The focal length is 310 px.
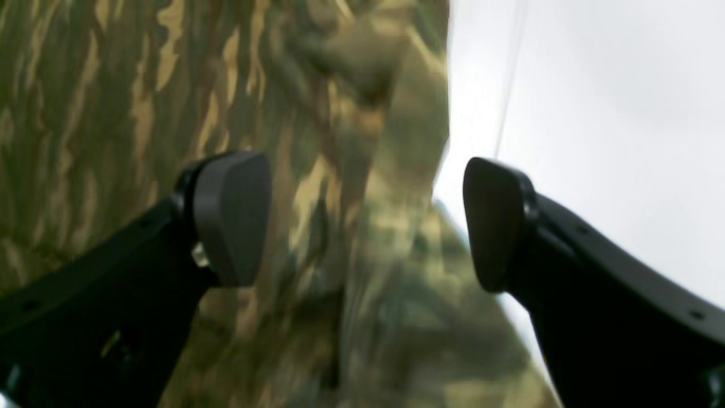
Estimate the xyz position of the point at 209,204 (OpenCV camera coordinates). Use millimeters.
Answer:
(-34, 0, 68)

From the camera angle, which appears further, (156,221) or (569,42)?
(569,42)

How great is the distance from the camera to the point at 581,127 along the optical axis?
0.189 meters

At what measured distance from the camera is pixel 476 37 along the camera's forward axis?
19.4cm

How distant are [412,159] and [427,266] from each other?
7.0 cm

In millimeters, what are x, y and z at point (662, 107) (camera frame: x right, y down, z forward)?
(178, -58, 182)

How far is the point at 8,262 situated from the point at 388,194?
32.0 centimetres

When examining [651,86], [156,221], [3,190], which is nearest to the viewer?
[156,221]

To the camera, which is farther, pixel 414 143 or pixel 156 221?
pixel 414 143

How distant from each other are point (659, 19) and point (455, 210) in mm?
163

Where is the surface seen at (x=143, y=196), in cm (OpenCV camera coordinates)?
(-17.1, -0.6, 24.0)

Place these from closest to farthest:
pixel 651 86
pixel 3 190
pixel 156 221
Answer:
pixel 156 221, pixel 651 86, pixel 3 190

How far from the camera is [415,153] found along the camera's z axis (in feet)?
0.639

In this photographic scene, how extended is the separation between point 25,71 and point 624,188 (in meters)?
0.449

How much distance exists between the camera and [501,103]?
195 mm

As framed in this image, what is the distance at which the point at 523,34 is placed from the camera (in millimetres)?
190

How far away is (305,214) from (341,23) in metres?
0.125

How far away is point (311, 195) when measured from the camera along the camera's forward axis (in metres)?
0.212

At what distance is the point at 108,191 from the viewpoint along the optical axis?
9.56 inches

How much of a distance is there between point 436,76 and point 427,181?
0.208ft

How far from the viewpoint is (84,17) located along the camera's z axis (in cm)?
23.4

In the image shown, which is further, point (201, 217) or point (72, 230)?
point (72, 230)

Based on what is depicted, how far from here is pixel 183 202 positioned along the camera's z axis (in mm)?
68
